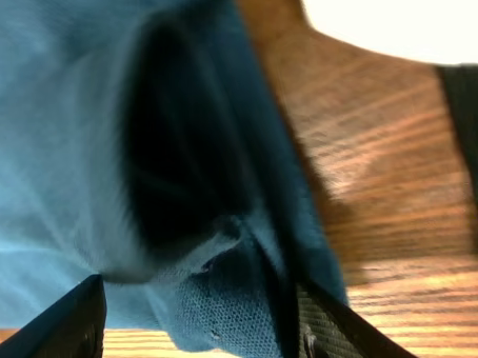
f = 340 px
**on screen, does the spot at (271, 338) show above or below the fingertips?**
Below.

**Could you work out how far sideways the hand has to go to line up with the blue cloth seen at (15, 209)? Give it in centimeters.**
Left: 8.9 cm.

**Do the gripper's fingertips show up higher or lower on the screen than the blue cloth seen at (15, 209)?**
Lower.

